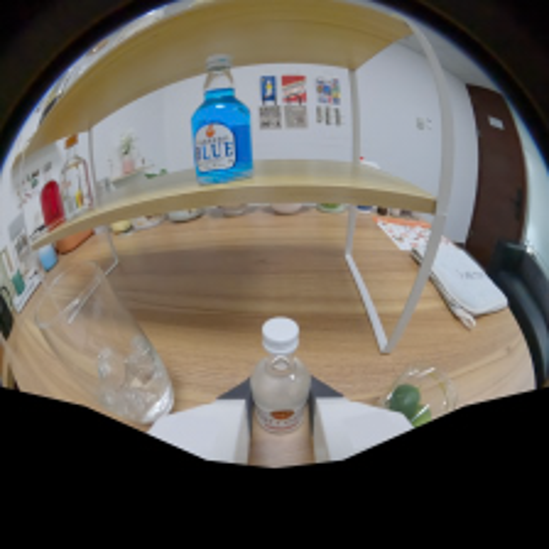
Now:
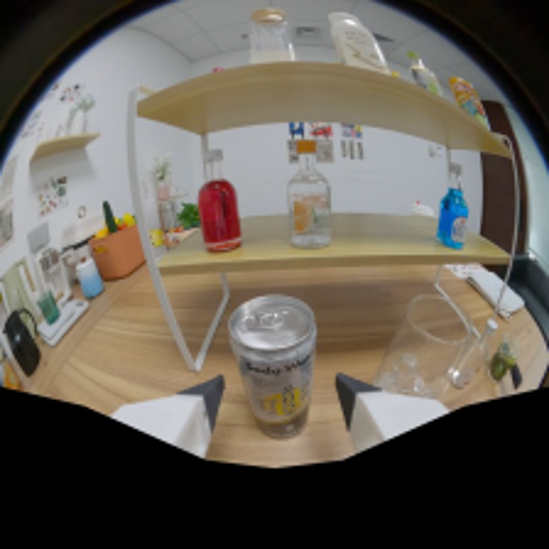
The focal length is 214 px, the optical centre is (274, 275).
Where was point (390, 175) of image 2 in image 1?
[371, 142]
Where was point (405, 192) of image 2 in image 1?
[387, 161]
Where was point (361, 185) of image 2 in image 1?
[337, 151]
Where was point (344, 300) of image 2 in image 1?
[205, 266]
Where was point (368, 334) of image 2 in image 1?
[196, 307]
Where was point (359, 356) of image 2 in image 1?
[166, 330]
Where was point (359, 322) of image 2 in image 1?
[198, 292]
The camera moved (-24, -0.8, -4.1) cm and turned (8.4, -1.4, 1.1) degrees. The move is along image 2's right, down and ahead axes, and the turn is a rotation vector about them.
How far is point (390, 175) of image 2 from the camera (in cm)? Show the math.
In image 1: (371, 142)
Lens distortion: too large to triangulate
Depth by eye ≈ 167.6 cm
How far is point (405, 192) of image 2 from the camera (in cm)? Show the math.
In image 1: (387, 161)
Lens distortion: too large to triangulate
Depth by eye ≈ 173.3 cm
